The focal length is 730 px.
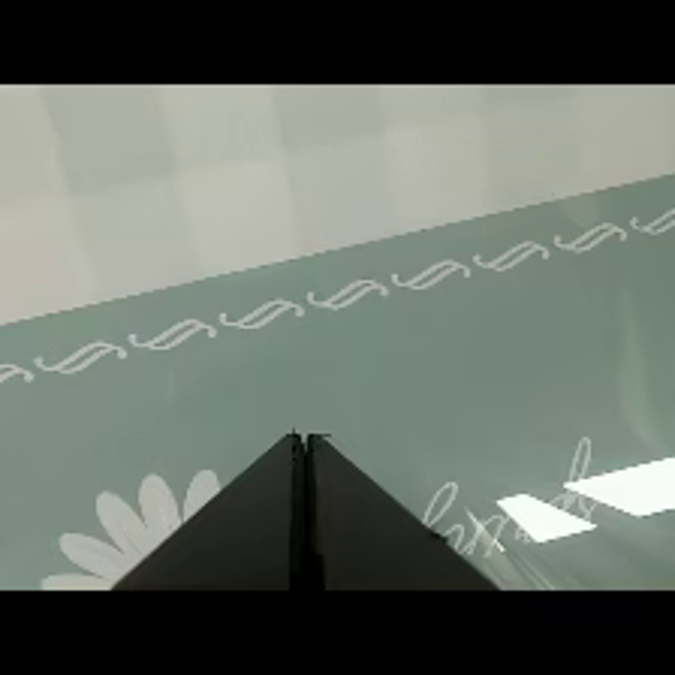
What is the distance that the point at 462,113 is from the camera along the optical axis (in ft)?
0.90

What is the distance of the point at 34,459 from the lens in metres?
0.27

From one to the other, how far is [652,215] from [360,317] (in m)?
0.13

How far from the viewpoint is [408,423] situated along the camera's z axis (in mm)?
301

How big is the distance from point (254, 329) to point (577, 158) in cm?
14.5

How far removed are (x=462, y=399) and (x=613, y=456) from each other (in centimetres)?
8.0

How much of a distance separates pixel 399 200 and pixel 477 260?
0.135 feet

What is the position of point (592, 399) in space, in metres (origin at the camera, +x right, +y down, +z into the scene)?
(0.121, 0.022, 0.316)

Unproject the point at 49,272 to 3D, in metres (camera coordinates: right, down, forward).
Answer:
(-0.094, -0.027, 0.258)

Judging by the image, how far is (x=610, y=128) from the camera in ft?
0.94

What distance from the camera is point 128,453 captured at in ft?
0.92

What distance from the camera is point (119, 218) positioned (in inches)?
10.16

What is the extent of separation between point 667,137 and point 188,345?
0.21m

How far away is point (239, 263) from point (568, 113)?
14.1 cm

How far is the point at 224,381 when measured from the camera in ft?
0.92

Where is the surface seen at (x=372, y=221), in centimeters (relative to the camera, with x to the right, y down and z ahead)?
(2.2, -4.9, 27.7)

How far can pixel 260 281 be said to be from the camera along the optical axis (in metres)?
0.27

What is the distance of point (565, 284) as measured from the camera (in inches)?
11.81
